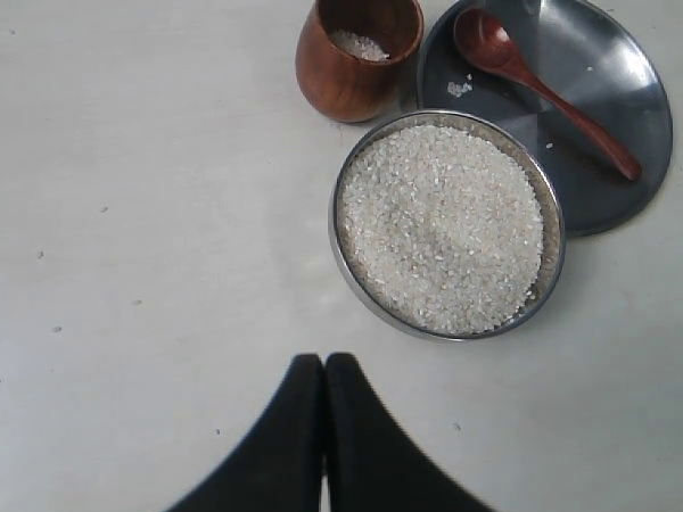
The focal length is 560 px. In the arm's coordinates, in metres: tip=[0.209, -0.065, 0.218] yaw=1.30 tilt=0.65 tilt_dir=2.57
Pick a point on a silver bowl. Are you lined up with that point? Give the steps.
Silver bowl: at (351, 278)
Where the gripper would land if lowered vertically: (236, 394)
Offset right in the picture ≈ 0.053 m
Offset up in the picture ≈ 0.060 m
Picture right, in the arm's axes = (cos(yaw), sin(yaw)) = (cos(1.30), sin(1.30)) = (0.267, 0.964)
Picture up, in the arm's axes = (-sin(yaw), cos(yaw)) = (-0.964, 0.267)
Move = offset right × picture right + offset up × picture up = 0.053 × (0.267, 0.964) + 0.060 × (-0.964, 0.267) = (-0.044, 0.067) m
Target = tip + move = (0.209, -0.065) + (-0.044, 0.067) = (0.165, 0.002) m
Distance to move = √((-0.044)² + 0.067²) = 0.080 m
Lined up (within 0.02 m)? 0.080 ≥ 0.02, so no
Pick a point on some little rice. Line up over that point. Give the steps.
Little rice: at (359, 43)
Where the gripper would land if lowered vertically: (236, 394)
Offset right in the picture ≈ 0.072 m
Offset up in the picture ≈ 0.232 m
Picture right, in the arm's axes = (cos(yaw), sin(yaw)) = (cos(1.30), sin(1.30)) = (0.267, 0.964)
Picture up, in the arm's axes = (-sin(yaw), cos(yaw)) = (-0.964, 0.267)
Move = offset right × picture right + offset up × picture up = 0.072 × (0.267, 0.964) + 0.232 × (-0.964, 0.267) = (-0.204, 0.131) m
Target = tip + move = (0.209, -0.065) + (-0.204, 0.131) = (0.005, 0.066) m
Distance to move = √((-0.204)² + 0.131²) = 0.242 m
Lined up before the move (within 0.02 m)? 0.242 ≥ 0.02, so no
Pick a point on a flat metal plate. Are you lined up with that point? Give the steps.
Flat metal plate: at (626, 92)
Where the gripper would land if lowered vertically: (236, 394)
Offset right in the picture ≈ 0.290 m
Offset up in the picture ≈ 0.229 m
Picture right, in the arm's axes = (cos(yaw), sin(yaw)) = (cos(1.30), sin(1.30)) = (0.267, 0.964)
Picture up, in the arm's axes = (-sin(yaw), cos(yaw)) = (-0.964, 0.267)
Move = offset right × picture right + offset up × picture up = 0.290 × (0.267, 0.964) + 0.229 × (-0.964, 0.267) = (-0.143, 0.341) m
Target = tip + move = (0.209, -0.065) + (-0.143, 0.341) = (0.066, 0.276) m
Distance to move = √((-0.143)² + 0.341²) = 0.370 m
Lined up (within 0.02 m)? 0.370 ≥ 0.02, so no
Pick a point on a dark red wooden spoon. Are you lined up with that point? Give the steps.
Dark red wooden spoon: at (546, 96)
Where the gripper would land if lowered vertically: (236, 394)
Offset right in the picture ≈ 0.218 m
Offset up in the picture ≈ 0.215 m
Picture right, in the arm's axes = (cos(yaw), sin(yaw)) = (cos(1.30), sin(1.30)) = (0.267, 0.964)
Picture up, in the arm's axes = (-sin(yaw), cos(yaw)) = (-0.964, 0.267)
Move = offset right × picture right + offset up × picture up = 0.218 × (0.267, 0.964) + 0.215 × (-0.964, 0.267) = (-0.149, 0.268) m
Target = tip + move = (0.209, -0.065) + (-0.149, 0.268) = (0.060, 0.203) m
Distance to move = √((-0.149)² + 0.268²) = 0.307 m
Lined up (within 0.02 m)? 0.307 ≥ 0.02, so no
